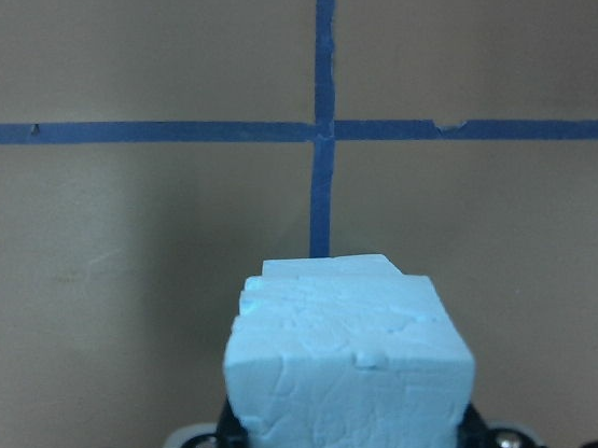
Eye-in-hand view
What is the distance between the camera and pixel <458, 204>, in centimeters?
Roughly 25.1 cm from the viewpoint.
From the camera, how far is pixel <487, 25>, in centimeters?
Estimated at 23.8 cm.
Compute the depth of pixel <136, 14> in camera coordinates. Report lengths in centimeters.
Estimated at 23.2 cm.
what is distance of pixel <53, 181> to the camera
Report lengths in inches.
The depth is 9.5 in.
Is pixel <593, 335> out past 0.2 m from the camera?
yes
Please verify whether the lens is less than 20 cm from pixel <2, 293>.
no
